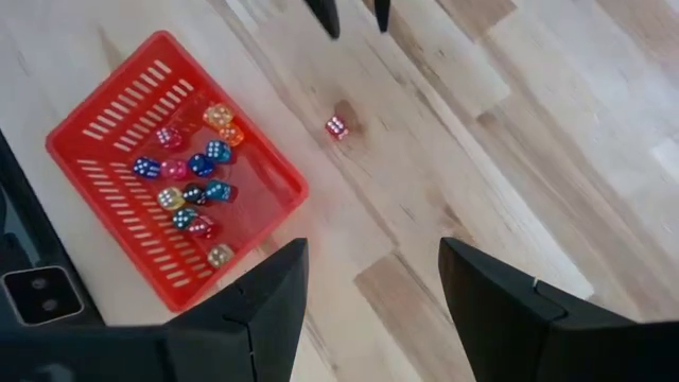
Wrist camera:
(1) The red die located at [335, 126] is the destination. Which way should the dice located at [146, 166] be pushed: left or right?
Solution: Right
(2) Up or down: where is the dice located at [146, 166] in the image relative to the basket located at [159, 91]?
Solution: Down
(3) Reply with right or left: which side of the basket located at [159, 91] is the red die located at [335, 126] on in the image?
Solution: Right
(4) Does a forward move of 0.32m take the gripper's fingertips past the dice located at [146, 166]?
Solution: Yes
